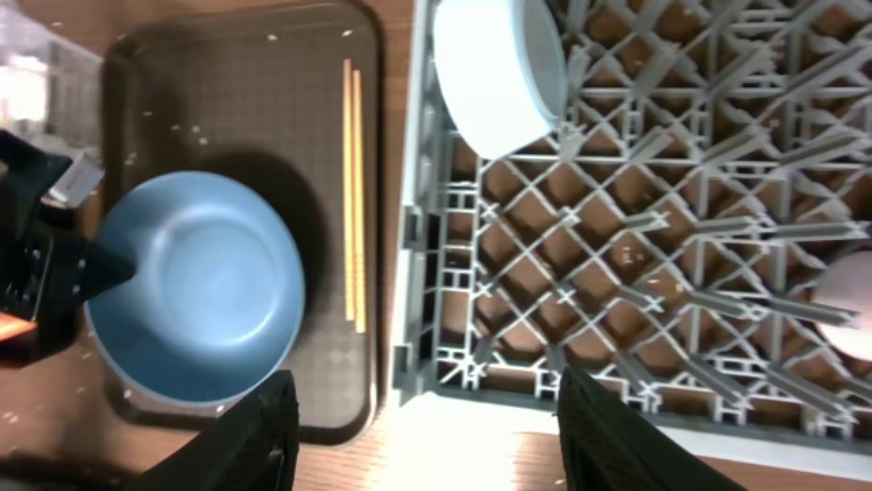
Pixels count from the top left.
how much do we shift the wrist sideways to center the fingers on the blue plate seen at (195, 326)
(in centimetres) No need to be exact.
Answer: 23 cm to the left.
How far is the blue plate from me, looking through this camera? (in centimetres) No need to be exact.
Answer: 43 cm.
